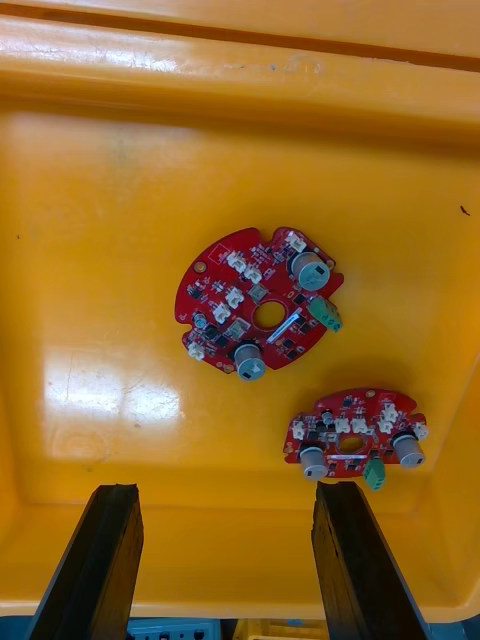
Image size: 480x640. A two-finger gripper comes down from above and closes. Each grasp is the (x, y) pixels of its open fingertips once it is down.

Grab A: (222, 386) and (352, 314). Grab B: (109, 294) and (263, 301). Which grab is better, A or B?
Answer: A

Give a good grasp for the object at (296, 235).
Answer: [[157, 343], [302, 350]]

